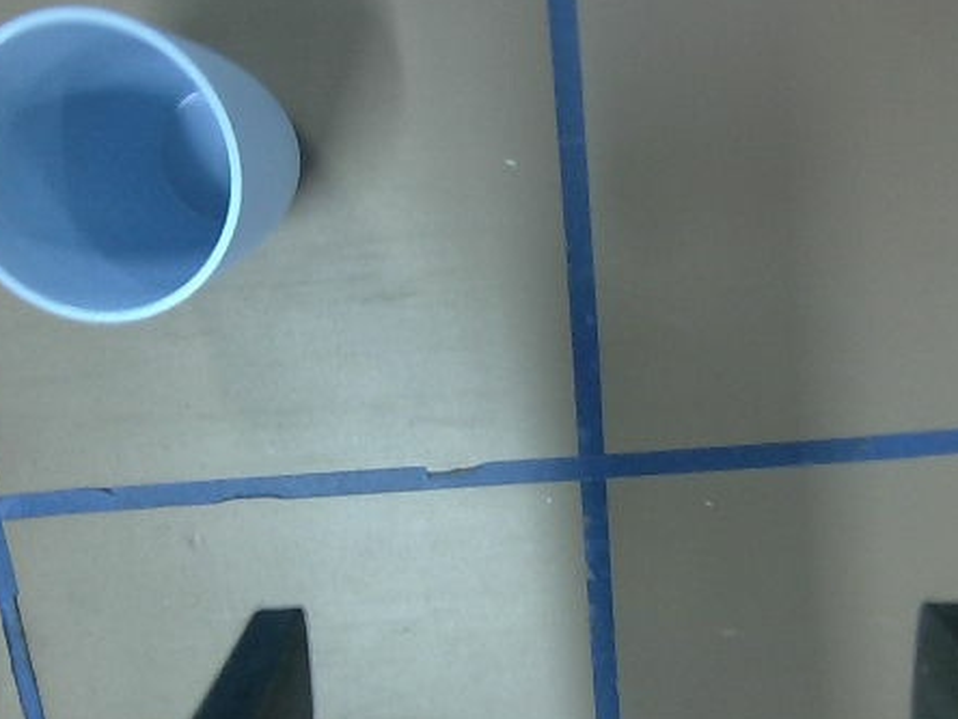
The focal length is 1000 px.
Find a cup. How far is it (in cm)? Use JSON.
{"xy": [115, 163], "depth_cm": 34.6}
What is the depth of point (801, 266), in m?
0.38
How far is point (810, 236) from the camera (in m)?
0.38
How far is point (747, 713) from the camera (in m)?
0.41
